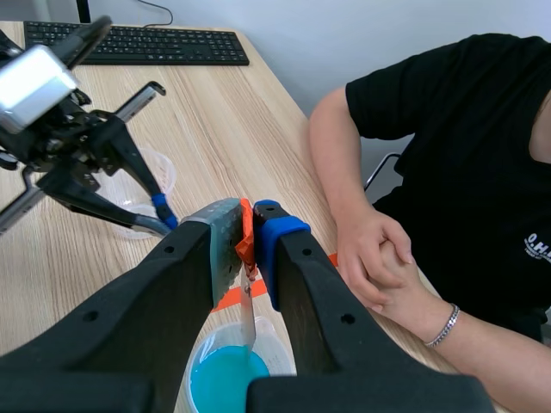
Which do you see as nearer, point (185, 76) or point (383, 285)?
point (383, 285)

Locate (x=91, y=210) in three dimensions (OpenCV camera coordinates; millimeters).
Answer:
(-134, 4, 237)

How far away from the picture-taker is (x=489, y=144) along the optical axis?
0.492m

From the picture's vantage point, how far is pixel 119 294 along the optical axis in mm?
69

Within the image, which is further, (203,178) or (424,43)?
(424,43)

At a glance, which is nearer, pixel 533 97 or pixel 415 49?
pixel 533 97

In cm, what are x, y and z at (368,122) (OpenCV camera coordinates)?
(15.7, -14.6, 59.8)

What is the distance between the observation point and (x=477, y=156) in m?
0.507

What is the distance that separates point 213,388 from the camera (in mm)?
333

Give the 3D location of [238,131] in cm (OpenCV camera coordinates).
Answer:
(-7.6, -13.4, 61.4)

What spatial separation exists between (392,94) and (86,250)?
51.3 cm

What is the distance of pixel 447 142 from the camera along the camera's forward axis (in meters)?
0.541

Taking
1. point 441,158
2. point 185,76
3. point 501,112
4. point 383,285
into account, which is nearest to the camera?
point 383,285

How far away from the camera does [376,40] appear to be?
0.786 meters

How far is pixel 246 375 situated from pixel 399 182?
687 mm

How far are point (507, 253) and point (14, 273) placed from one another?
66.5 centimetres

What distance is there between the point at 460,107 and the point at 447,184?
12.5 centimetres

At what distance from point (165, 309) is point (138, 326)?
1.1cm

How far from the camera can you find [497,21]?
0.695m

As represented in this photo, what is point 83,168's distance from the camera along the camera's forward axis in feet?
0.806

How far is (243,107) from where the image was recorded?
661 millimetres

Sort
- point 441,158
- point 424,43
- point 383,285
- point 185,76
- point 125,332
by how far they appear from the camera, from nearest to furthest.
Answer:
1. point 125,332
2. point 383,285
3. point 441,158
4. point 185,76
5. point 424,43

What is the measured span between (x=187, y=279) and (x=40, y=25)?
0.771m
